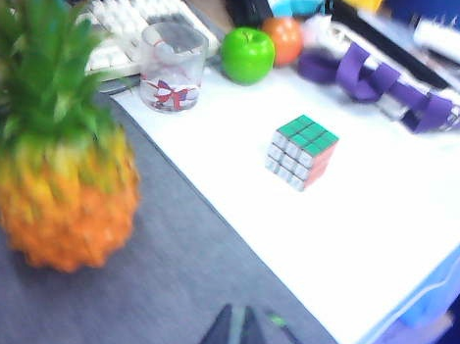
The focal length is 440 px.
### If each object's y is its pixel distance from the top edge of the image, which is nearer zero, the green apple or the cube at pixel (302, 147)?
the green apple

### Which side should I shove the cube at pixel (302, 147) from, left or right, so it slides out of the frame across the closer side edge?
left

